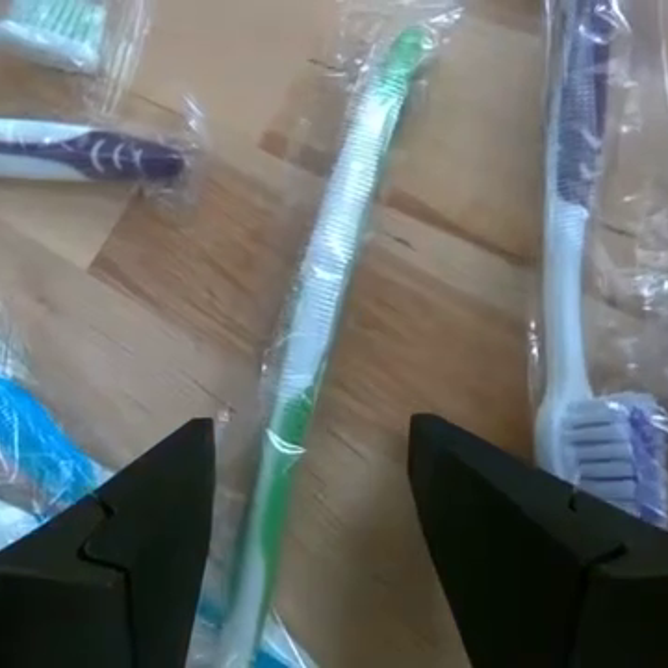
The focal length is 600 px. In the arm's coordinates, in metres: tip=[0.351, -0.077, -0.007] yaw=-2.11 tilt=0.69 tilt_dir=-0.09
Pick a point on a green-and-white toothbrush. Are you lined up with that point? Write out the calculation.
Green-and-white toothbrush: at (314, 316)
Spot straight below the gripper: (334, 439)
Error right in the picture ≈ -0.003 m
Error up in the picture ≈ 0.024 m
Picture right, in the arm's axes = (cos(yaw), sin(yaw)) = (cos(-2.11), sin(-2.11)) = (-0.513, -0.858)
Picture up, in the arm's axes = (-sin(yaw), cos(yaw)) = (0.858, -0.513)
Move = error right × picture right + error up × picture up = -0.003 × (-0.513, -0.858) + 0.024 × (0.858, -0.513) = (0.022, -0.010) m
Target = tip + move = (0.351, -0.077) + (0.022, -0.010) = (0.373, -0.087) m
Length of the move = √(0.022² + (-0.010)²) = 0.024 m
Lined up (within 0.02 m)? 0.024 ≥ 0.02, so no
